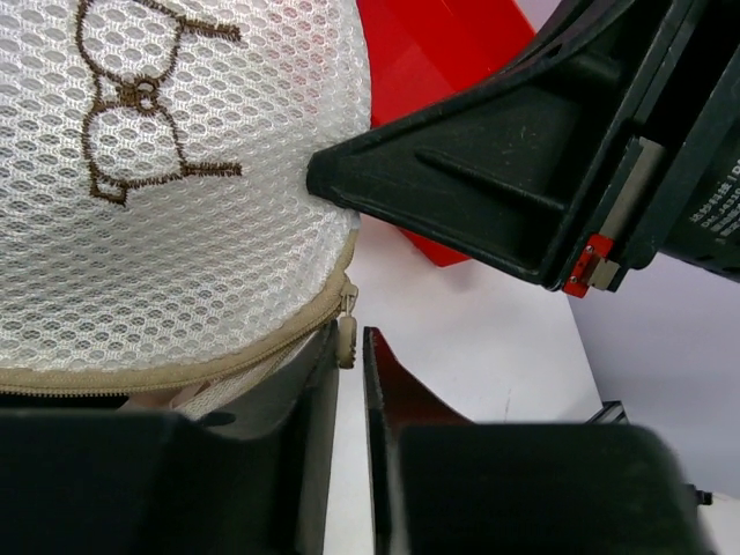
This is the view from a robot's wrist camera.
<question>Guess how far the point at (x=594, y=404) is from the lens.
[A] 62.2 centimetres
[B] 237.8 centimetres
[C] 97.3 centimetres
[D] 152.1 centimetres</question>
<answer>A</answer>
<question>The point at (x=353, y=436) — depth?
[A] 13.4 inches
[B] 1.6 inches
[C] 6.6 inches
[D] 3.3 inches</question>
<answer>A</answer>
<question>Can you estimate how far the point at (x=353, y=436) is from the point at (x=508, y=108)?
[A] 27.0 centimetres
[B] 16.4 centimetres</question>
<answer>A</answer>
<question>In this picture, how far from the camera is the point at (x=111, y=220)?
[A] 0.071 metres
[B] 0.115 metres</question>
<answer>B</answer>
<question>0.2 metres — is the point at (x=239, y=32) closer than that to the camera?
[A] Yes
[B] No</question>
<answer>A</answer>
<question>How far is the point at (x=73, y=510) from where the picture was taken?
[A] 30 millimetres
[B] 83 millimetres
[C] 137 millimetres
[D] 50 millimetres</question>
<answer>A</answer>
